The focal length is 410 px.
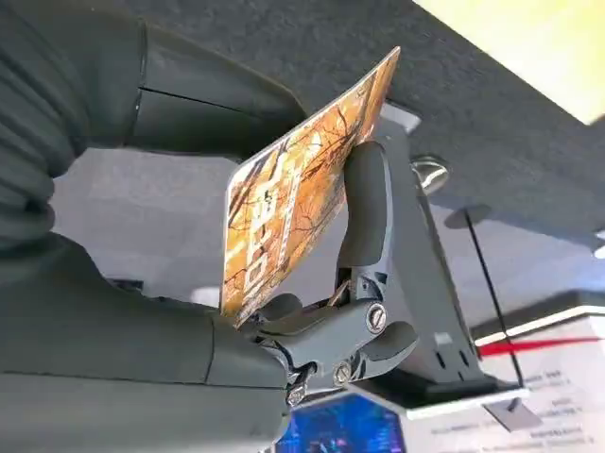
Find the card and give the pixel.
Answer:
(296,193)

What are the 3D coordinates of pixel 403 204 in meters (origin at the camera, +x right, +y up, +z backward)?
(0.335, 0.074, -1.336)

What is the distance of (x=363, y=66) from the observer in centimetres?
132.6

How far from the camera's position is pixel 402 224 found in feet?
4.24

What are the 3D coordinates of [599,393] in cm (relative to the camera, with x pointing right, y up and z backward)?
(305.8, -172.0, -393.6)

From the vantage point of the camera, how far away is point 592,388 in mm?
4000

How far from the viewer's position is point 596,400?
3937 mm

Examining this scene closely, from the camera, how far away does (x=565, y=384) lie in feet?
13.77

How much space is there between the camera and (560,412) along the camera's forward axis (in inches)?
164.14

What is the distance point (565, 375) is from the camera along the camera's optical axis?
13.832 feet

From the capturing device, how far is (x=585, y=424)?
3965 mm
